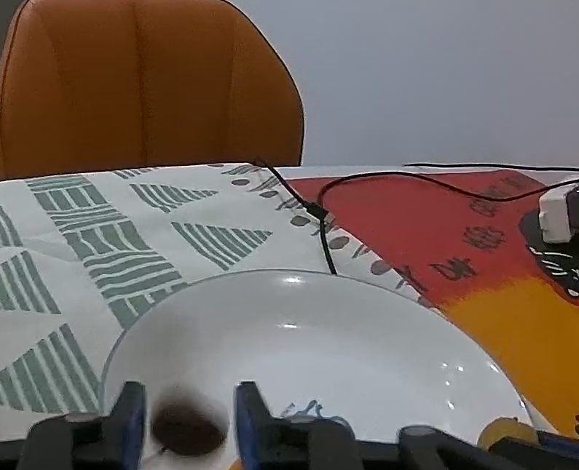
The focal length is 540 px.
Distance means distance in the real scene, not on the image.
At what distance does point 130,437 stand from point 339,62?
1.193 m

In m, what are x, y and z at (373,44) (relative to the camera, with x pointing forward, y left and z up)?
(1.106, -0.191, 0.405)

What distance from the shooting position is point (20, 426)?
0.724ft

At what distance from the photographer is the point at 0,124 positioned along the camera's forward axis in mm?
560

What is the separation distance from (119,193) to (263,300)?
21.2 cm

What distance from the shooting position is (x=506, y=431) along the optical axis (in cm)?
19.4

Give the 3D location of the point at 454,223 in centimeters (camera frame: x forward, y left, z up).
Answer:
(57.1, -18.0, 1.4)

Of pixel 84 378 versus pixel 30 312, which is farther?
pixel 30 312

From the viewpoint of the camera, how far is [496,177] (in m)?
0.754

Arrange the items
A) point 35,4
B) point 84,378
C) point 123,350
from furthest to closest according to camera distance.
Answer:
point 35,4 → point 84,378 → point 123,350

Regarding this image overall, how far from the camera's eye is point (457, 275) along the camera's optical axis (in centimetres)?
46.5

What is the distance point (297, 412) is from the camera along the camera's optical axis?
270 mm

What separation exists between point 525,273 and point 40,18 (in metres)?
0.647

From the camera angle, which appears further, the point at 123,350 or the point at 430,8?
the point at 430,8

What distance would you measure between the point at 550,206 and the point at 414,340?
0.358m

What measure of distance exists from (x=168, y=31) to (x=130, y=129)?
0.164 m

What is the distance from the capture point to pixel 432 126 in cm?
102.0

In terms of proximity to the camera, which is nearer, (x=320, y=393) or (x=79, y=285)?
(x=320, y=393)

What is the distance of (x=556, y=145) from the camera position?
0.807 m

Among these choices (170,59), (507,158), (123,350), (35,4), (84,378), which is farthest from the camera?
(507,158)

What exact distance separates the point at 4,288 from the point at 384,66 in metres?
0.957

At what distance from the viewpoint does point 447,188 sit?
66.2 cm

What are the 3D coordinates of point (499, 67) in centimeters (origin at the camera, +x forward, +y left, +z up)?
(87.0, -37.5, 29.2)
